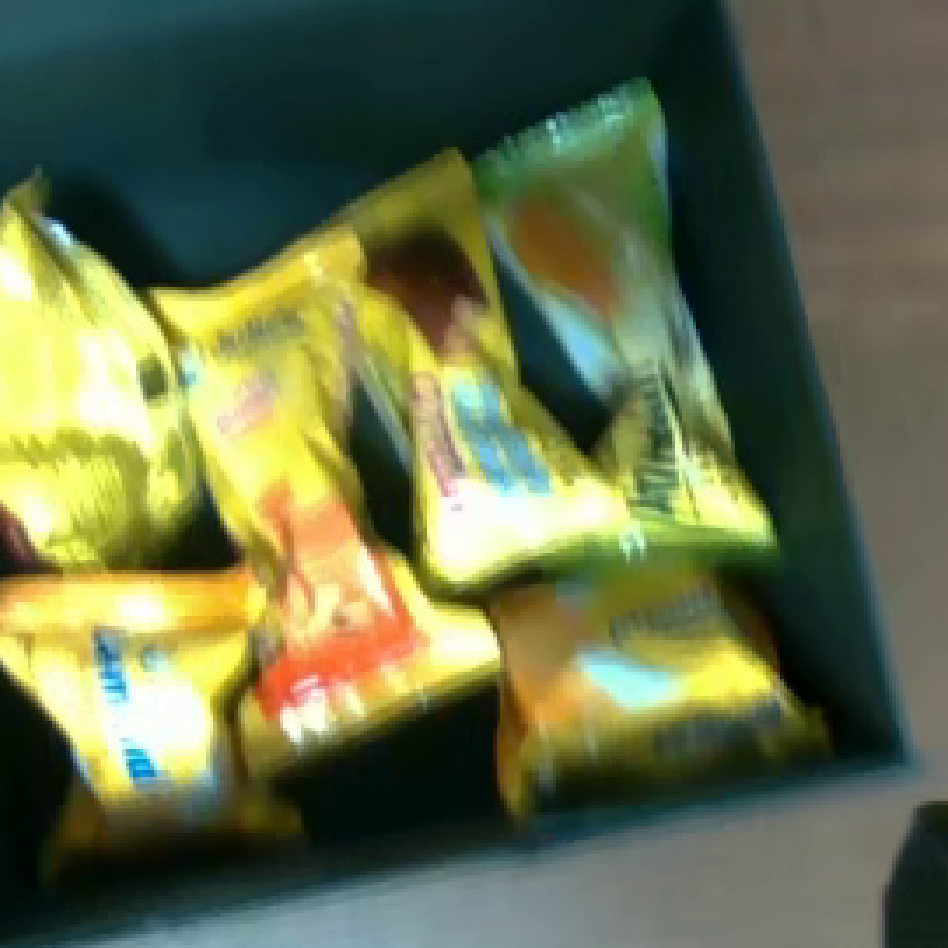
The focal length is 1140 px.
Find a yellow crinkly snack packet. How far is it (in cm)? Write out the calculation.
Pixel: (120, 645)
Edge pixels: (114, 576), (160, 845)
Apparent size = √((160 − 114)² + (845 − 576)²) = 273 px
Physical size ≈ 6.2 cm
Distance from the camera = focal length × physical size ÷ apparent size = 1140 × 6.2 ÷ 273 = 25.9 cm
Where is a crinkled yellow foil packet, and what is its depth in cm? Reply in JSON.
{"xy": [75, 439], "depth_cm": 28.1}
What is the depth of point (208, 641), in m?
0.255
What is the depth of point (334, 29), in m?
0.251
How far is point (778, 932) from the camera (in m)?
0.291
